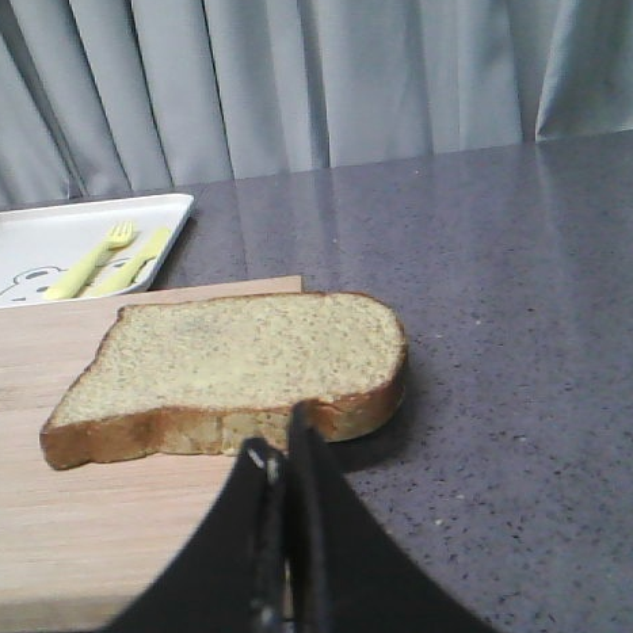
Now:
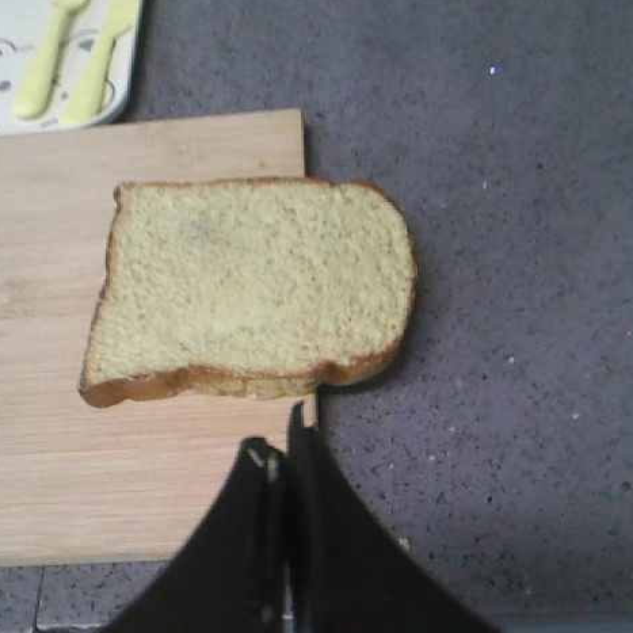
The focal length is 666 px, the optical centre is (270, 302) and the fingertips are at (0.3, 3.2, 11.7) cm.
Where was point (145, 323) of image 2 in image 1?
[124, 384]
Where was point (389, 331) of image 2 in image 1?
[377, 378]
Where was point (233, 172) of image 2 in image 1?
[232, 294]
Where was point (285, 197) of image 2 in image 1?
[278, 303]
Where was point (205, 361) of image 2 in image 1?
[179, 403]
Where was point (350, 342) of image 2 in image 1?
[335, 386]
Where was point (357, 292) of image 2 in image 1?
[344, 355]
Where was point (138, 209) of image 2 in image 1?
[138, 319]
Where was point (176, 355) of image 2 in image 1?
[150, 402]
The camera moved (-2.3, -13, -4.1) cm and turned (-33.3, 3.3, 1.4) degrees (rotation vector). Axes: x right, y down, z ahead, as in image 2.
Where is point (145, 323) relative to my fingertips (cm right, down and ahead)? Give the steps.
Same point in image 1: (124, 384)
Lens distortion: small
Without the rotation = (124, 384) rotated by (33.3, -3.3, -1.4) degrees = (61, -24)
Shift in y = -24 - 323 = -347 px
Pixels from centre = -24 - 302 = -326 px
Depth = (focal length * move down - pixels from centre * move ahead) / shift = (666 * (-13) - (-326) * (-4.1)) / (-347) = (-8658 - 1336.6) / (-347) = -9994.6 / (-347) = 28.8 cm
Right of the camera = (x - centre x) * depth / focal length = (145 - 270) * 28.8 / 666 = -5.4 cm
Down from the camera = (y - centre y) * depth / focal length = (323 - 302) * 28.8 / 666 = 0.9 cm
Offset = (right, down, depth) - fingertips = (-5.4, 0.9, 28.8) - (0.3, 3.2, 11.7) = (-5.7, -2.3, 17.1) cm
Between the fingers? no
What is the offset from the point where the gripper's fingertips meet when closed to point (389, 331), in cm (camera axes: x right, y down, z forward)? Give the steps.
Same point in image 1: (377, 378)
Lens distortion: small
Without the rotation = (377, 378) rotated by (33.3, -3.3, -1.4) degrees = (344, -36)
Shift in y = -36 - 331 = -367 px
Pixels from centre = -36 - 302 = -338 px
Depth = (focal length * move down - pixels from centre * move ahead) / shift = (666 * (-13) - (-338) * (-4.1)) / (-367) = (-8658 - 1385.8) / (-367) = -10043.8 / (-367) = 27.4 cm
Right of the camera = (x - centre x) * depth / focal length = (389 - 270) * 27.4 / 666 = 4.9 cm
Down from the camera = (y - centre y) * depth / focal length = (331 - 302) * 27.4 / 666 = 1.2 cm
Offset = (right, down, depth) - fingertips = (4.9, 1.2, 27.4) - (0.3, 3.2, 11.7) = (4.6, -2.0, 15.7) cm
Between the fingers? no
